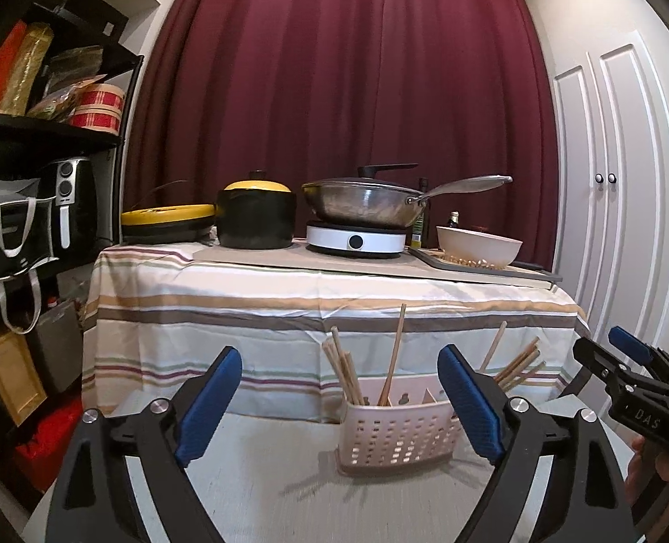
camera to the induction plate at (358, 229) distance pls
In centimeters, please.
59.1

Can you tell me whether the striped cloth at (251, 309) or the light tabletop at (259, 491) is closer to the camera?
light tabletop

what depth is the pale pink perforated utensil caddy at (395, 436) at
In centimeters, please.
30.2

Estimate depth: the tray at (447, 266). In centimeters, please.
58.3

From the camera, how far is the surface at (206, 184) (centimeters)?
94.4

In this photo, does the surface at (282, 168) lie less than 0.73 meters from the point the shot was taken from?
No

